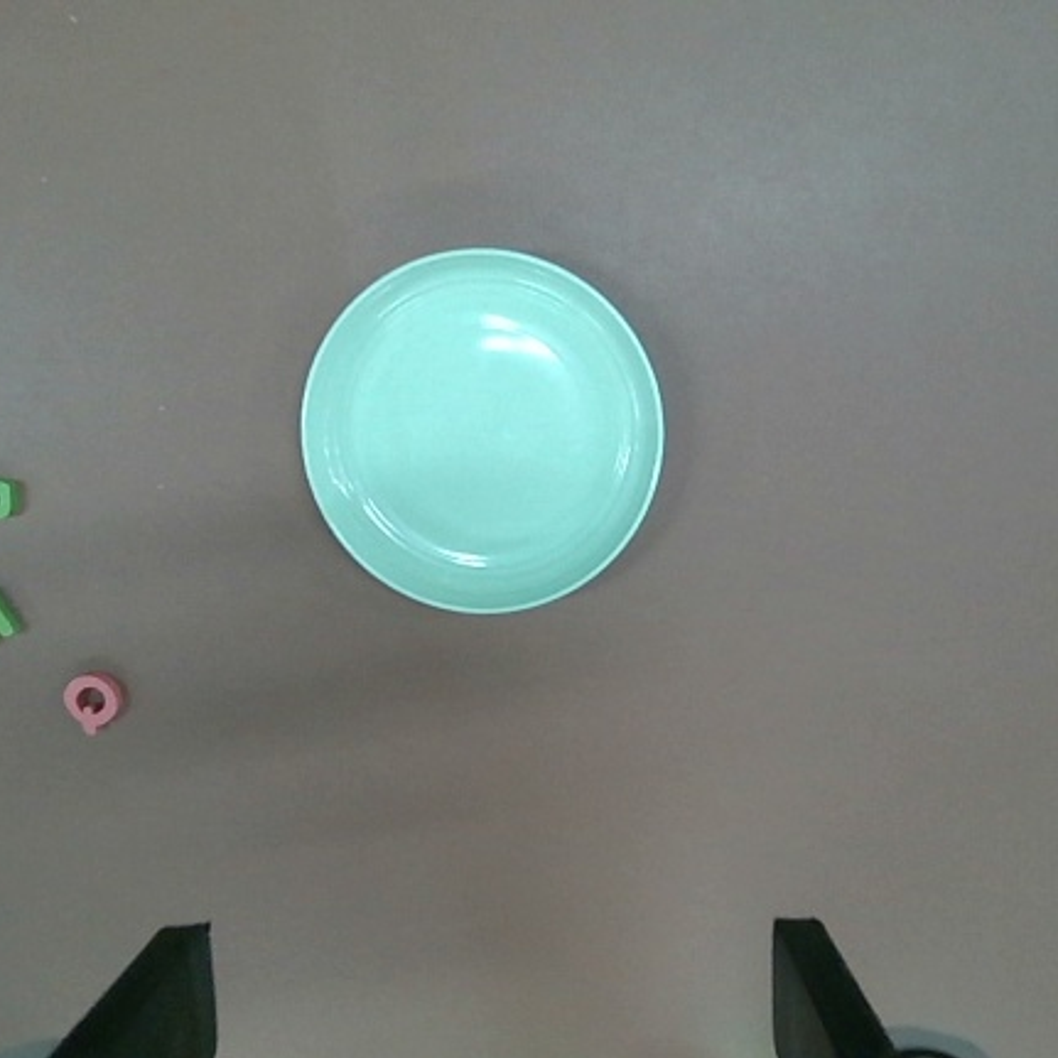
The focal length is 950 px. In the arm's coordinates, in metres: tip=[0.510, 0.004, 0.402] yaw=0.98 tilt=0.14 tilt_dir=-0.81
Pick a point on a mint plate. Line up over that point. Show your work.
Mint plate: pixel (479, 433)
Going straight down, the gripper lands at: (550, 523)
Gap right in the picture ≈ -0.039 m
Gap up in the picture ≈ 0.052 m
Picture right, in the arm's axes = (cos(yaw), sin(yaw)) = (cos(0.98), sin(0.98)) = (0.557, 0.830)
Picture up, in the arm's axes = (-sin(yaw), cos(yaw)) = (-0.830, 0.557)
Move = gap right * picture right + gap up * picture up = -0.039 * (0.557, 0.830) + 0.052 * (-0.830, 0.557) = (-0.065, -0.003) m
Goal = tip + move = (0.510, 0.004) + (-0.065, -0.003) = (0.445, 0.001) m
Distance to move = sqrt((-0.065)^2 + (-0.003)^2) = 0.065 m
Lined up before the move (within 0.02 m)? 0.065 >= 0.02, so no
